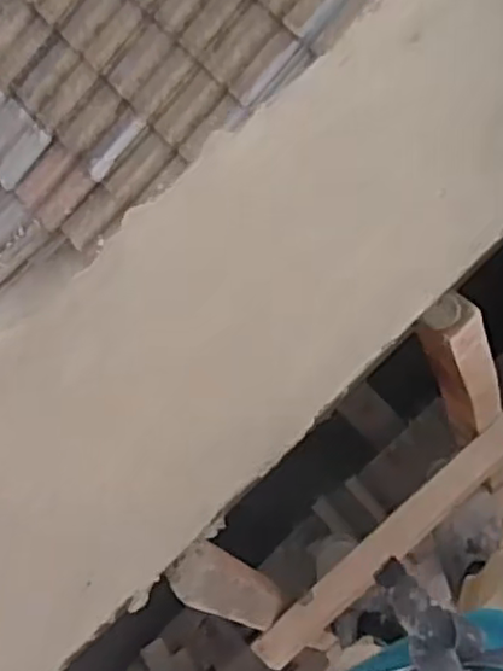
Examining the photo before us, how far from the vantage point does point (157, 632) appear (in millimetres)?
1995

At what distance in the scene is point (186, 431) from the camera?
17.94 inches

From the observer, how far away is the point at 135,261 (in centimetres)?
47.7

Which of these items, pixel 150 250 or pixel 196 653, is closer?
pixel 150 250

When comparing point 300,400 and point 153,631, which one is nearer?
point 300,400

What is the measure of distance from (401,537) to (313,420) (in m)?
0.576

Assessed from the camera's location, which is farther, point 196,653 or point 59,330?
point 196,653

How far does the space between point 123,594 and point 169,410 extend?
103 millimetres

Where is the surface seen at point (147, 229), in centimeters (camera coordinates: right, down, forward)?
(-6.2, -6.2, 47.8)

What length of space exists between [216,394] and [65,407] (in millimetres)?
89

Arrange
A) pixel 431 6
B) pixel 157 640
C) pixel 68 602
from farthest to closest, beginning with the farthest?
pixel 157 640 → pixel 431 6 → pixel 68 602

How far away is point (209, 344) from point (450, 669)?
23.4 cm

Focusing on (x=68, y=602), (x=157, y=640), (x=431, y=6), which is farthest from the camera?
(x=157, y=640)

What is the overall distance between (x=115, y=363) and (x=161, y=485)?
76 millimetres

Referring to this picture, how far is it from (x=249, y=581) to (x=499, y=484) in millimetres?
607

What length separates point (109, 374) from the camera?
1.534ft

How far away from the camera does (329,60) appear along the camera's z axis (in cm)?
46.8

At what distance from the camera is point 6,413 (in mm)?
466

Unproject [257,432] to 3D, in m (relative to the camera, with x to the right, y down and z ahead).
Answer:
(0.003, 0.054, 0.447)

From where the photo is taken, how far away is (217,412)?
1.495ft

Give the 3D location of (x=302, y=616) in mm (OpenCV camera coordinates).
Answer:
(59, 331, 951)

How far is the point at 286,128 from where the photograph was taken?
466 millimetres

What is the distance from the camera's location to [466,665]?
0.491m
